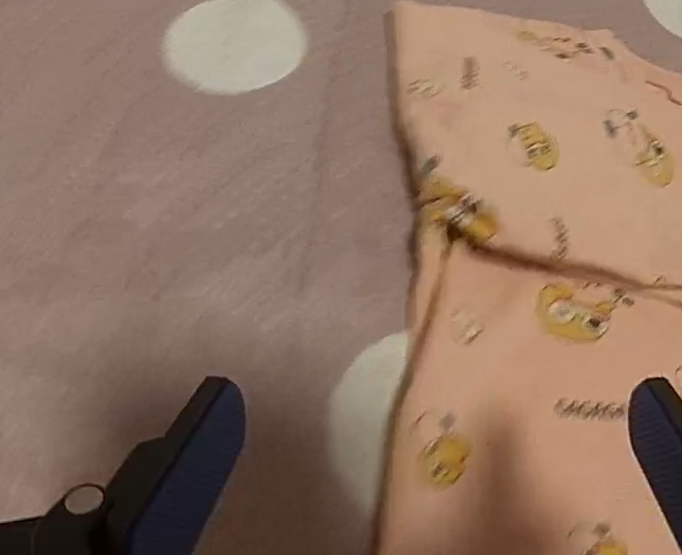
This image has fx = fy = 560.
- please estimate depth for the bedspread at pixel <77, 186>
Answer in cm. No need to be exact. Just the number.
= 20
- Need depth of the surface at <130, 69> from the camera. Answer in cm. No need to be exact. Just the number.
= 23
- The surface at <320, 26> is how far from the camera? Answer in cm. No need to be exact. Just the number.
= 26
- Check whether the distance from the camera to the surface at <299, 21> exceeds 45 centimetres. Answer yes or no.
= no
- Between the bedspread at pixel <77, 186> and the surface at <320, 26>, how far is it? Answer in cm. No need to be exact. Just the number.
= 14
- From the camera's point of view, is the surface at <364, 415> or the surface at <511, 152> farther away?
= surface at <511, 152>
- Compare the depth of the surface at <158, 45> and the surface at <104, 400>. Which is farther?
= surface at <158, 45>
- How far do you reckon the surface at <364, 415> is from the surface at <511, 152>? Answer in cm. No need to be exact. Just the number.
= 14
